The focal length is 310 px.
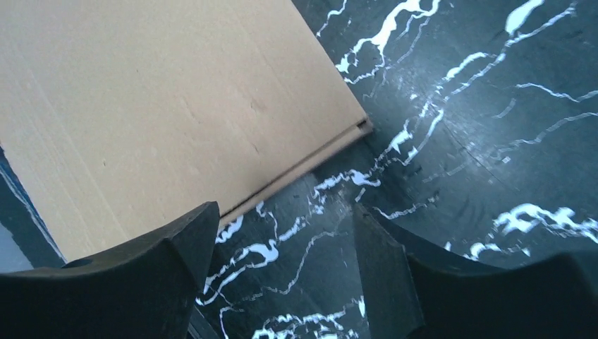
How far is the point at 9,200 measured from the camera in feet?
1.14

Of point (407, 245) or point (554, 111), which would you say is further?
point (554, 111)

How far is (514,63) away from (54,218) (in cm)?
33.5

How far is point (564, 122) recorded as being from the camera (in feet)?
0.60

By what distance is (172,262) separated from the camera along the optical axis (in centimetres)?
9.2

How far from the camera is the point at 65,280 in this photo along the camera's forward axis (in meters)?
0.05

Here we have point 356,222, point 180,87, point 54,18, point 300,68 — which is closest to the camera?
point 356,222

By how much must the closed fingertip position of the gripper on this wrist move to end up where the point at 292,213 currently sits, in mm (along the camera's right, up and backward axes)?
(2, -15, -95)

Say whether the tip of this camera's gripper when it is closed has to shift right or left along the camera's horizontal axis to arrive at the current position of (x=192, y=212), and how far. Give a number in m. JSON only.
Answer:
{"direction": "left", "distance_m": 0.036}

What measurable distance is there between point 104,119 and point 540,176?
0.951ft

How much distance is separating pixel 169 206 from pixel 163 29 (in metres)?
0.11

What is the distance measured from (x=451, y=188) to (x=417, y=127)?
0.05 m

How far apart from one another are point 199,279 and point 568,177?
0.22m

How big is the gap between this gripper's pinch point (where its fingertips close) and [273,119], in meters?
0.06

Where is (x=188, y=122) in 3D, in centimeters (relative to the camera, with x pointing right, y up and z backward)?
(-7.0, 3.1, -19.1)

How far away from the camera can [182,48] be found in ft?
0.61

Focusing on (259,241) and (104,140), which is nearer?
(104,140)

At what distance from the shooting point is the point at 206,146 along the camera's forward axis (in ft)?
0.62

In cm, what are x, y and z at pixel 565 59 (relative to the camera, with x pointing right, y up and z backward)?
(15.6, 6.6, -17.7)

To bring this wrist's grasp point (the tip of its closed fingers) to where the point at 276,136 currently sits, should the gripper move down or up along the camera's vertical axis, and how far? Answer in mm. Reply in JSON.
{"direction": "up", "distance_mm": 38}

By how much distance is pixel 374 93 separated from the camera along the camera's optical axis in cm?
21.2

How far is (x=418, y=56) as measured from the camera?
0.20m

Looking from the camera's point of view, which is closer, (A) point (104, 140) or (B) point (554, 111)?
(B) point (554, 111)

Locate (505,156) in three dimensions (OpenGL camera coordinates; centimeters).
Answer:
(13.2, 1.0, -19.4)

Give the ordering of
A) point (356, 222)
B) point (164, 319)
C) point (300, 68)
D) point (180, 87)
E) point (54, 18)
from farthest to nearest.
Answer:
point (54, 18), point (180, 87), point (300, 68), point (356, 222), point (164, 319)

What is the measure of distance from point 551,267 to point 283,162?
5.78 inches

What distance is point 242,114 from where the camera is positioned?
0.18m
